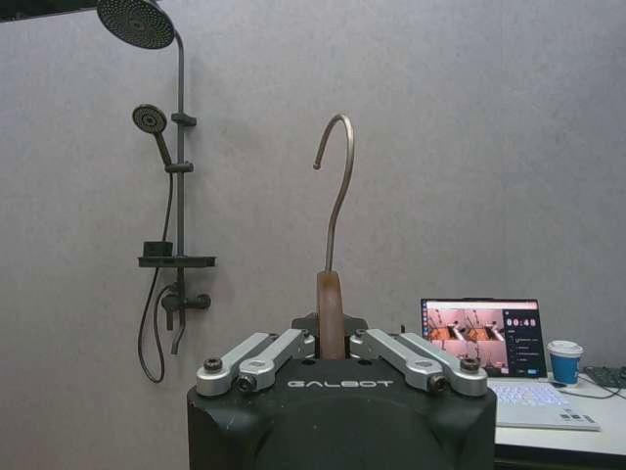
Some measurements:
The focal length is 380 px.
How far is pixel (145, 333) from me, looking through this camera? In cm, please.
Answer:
Its depth is about 154.8 cm.
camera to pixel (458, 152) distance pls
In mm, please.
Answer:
Looks like 1312 mm.
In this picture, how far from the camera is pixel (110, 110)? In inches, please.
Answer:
Somewhere near 62.5 in.
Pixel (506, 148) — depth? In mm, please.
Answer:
About 1282 mm.
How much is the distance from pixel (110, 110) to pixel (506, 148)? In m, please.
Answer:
~1.538 m
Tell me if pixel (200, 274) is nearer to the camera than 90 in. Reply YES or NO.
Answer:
YES.
